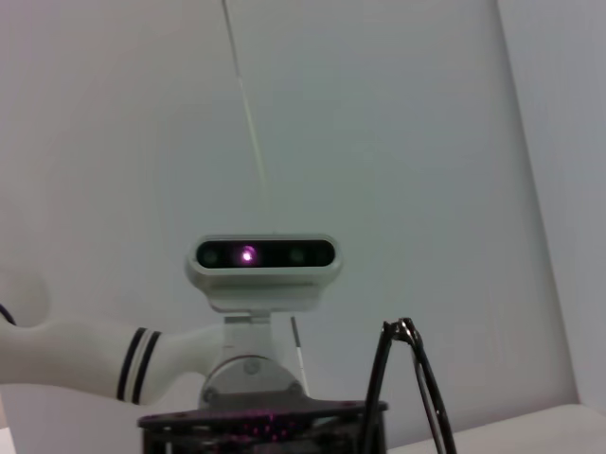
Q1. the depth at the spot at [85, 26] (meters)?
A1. 0.786 m

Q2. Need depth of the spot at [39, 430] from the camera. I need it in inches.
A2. 30.8 in

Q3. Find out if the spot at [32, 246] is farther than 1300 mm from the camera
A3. no

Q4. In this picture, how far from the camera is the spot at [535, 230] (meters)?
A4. 0.854 m

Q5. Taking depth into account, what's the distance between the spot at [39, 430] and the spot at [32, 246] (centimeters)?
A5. 25.0 cm

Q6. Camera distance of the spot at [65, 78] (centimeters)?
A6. 78.7 cm

